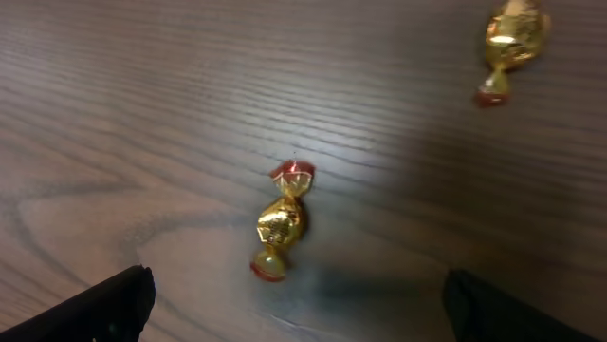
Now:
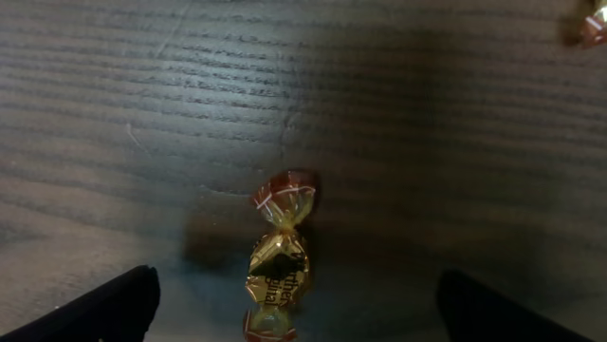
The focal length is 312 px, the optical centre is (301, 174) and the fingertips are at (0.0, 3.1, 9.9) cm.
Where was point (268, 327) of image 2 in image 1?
[267, 266]
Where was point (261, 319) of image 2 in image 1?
[263, 257]
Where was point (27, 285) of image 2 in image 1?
[124, 218]
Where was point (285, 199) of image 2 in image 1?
[290, 178]
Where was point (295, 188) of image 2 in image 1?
[297, 172]
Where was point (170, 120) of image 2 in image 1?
[232, 124]
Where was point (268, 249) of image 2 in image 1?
[274, 206]
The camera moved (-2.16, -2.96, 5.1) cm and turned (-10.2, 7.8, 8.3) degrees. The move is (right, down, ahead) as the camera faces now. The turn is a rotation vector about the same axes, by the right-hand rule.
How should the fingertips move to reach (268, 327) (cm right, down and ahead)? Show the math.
Match in image 1: (267, 266)
Lens distortion: small
With the camera's turn undone = (267, 266) rotated by (10.2, -7.8, -8.3) degrees = (235, 216)
Disparity in y = 216 - 327 = -111 px
Pixels from centre = 216 - 174 = 42 px
Depth = (focal length · move down - pixels from centre · move ahead) / disparity = (312 · (-2.96) - 42 · 5.1) / (-111) = (-923.52 - 214.2) / (-111) = -1137.72 / (-111) = 10.2 cm
Right of the camera = (x - centre x) · depth / focal length = (268 - 301) · 10.2 / 312 = -1.1 cm
Down from the camera = (y - centre y) · depth / focal length = (327 - 174) · 10.2 / 312 = 5.0 cm
Offset = (right, down, depth) - fingertips = (-1.1, 5.0, 10.2) - (0.0, 3.1, 9.9) = (-1.1, 1.9, 0.3) cm
Between the fingers? no
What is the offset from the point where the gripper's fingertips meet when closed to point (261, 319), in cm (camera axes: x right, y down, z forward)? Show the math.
Match in image 1: (263, 257)
Lens distortion: small
With the camera's turn undone = (263, 257) rotated by (10.2, -7.8, -8.3) degrees = (229, 209)
Disparity in y = 209 - 319 = -110 px
Pixels from centre = 209 - 174 = 35 px
Depth = (focal length · move down - pixels from centre · move ahead) / disparity = (312 · (-2.96) - 35 · 5.1) / (-110) = (-923.52 - 178.5) / (-110) = -1102.02 / (-110) = 10.0 cm
Right of the camera = (x - centre x) · depth / focal length = (261 - 301) · 10.0 / 312 = -1.3 cm
Down from the camera = (y - centre y) · depth / focal length = (319 - 174) · 10.0 / 312 = 4.6 cm
Offset = (right, down, depth) - fingertips = (-1.3, 4.6, 10.0) - (0.0, 3.1, 9.9) = (-1.3, 1.5, 0.1) cm
Between the fingers? maybe
